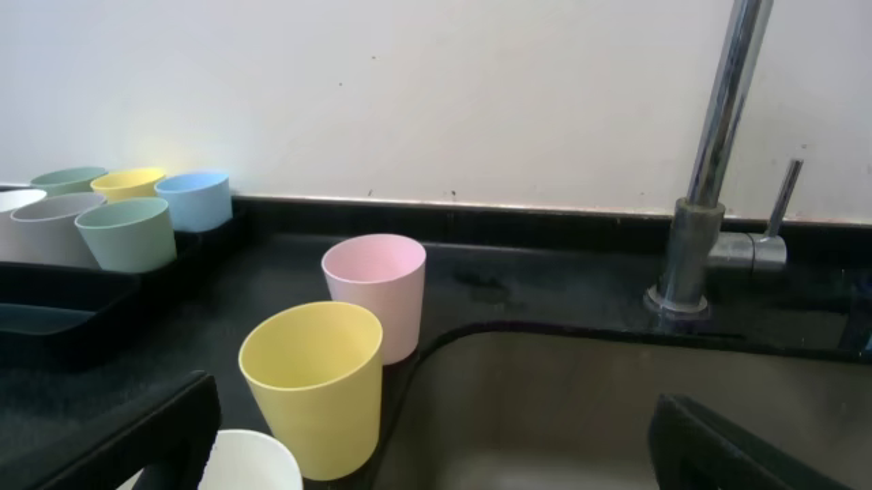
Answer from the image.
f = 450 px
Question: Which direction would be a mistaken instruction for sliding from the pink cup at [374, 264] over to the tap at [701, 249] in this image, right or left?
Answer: left

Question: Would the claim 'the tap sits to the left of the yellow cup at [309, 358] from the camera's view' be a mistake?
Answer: yes

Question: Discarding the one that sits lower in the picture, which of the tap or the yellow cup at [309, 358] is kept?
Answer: the tap

